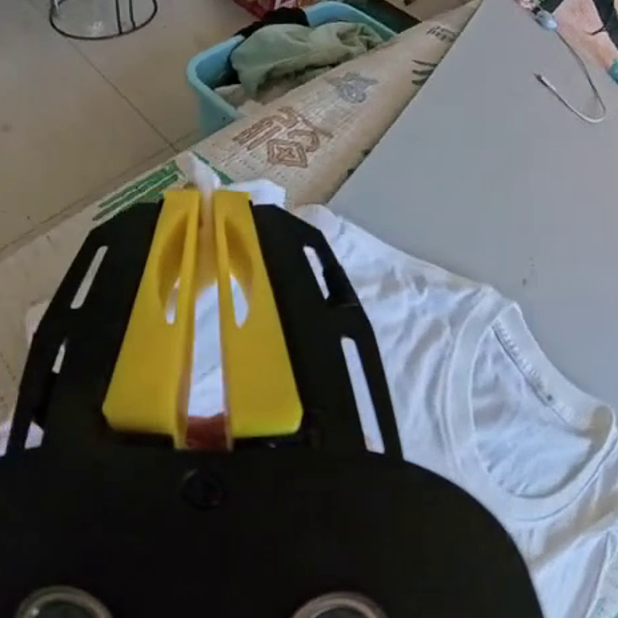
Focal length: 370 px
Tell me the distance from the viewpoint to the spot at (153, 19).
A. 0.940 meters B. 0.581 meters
A

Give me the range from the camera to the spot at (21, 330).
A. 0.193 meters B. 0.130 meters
A

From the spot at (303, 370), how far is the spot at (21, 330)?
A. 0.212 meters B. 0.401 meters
A

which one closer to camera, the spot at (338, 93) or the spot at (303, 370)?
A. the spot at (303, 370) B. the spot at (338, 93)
A

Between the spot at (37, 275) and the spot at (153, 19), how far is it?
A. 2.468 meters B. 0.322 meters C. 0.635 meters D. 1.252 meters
D

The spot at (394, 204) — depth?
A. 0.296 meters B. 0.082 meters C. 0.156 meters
A

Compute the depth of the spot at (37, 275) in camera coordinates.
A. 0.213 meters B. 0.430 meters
A

